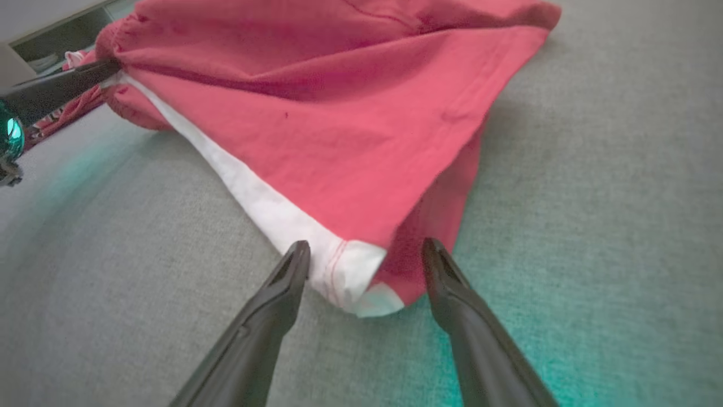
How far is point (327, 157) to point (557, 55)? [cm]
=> 17.0 cm
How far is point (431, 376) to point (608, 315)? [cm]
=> 6.2 cm
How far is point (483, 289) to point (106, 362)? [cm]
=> 17.9 cm
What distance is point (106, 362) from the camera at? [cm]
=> 13.1 cm
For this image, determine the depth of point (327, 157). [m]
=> 0.149 m
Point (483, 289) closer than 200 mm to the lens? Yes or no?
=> yes
